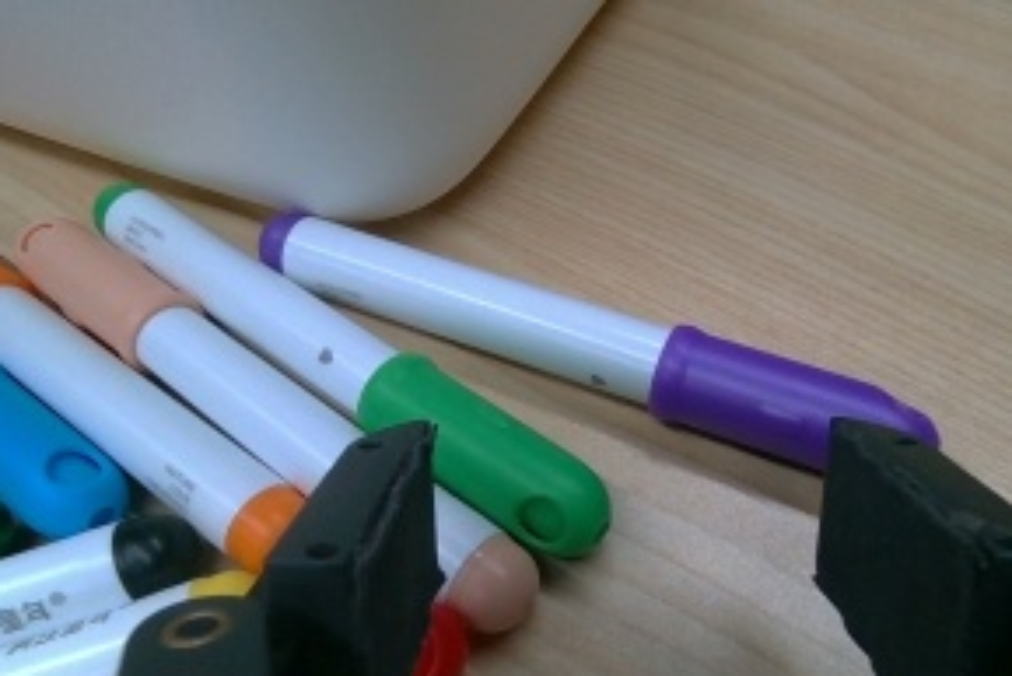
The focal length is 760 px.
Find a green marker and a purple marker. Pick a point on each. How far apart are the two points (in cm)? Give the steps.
Green marker: at (509, 471), depth ≈ 12.2 cm
Purple marker: at (723, 390), depth ≈ 12.9 cm
Difference in the image plane ≈ 3.8 cm
Depth difference = 12.9 - 12.2 = 0.7 cm
Distance = √(difference in the image plane² + depth difference²) = √(3.8² + 0.7²) = 3.9 cm
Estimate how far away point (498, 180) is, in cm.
17.8
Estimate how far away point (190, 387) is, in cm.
13.9
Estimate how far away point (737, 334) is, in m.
0.151
